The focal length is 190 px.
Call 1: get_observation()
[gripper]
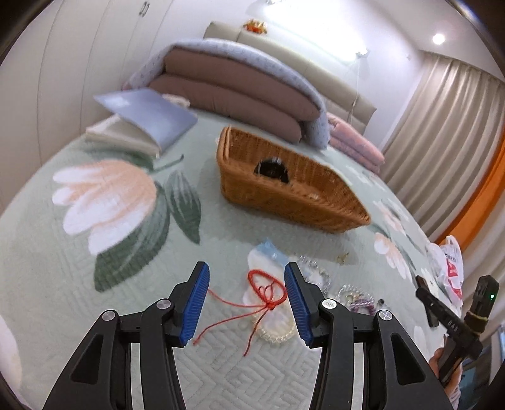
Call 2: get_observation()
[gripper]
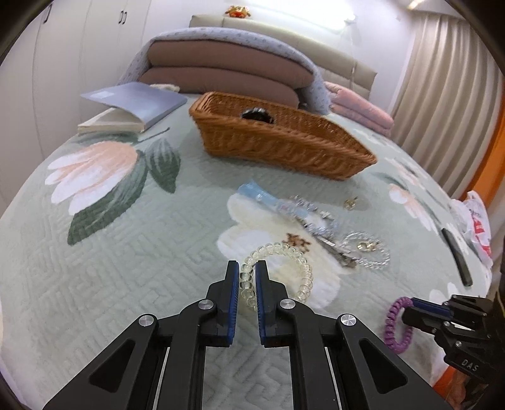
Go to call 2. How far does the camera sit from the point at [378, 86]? about 148.9 cm
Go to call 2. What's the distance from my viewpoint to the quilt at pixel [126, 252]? about 12.9 cm
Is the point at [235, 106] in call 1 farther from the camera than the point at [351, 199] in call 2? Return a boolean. true
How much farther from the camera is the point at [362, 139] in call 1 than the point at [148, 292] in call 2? 114.6 cm
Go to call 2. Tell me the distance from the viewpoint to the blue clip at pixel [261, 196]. about 20.4 cm
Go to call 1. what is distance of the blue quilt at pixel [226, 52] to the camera about 48.0 cm
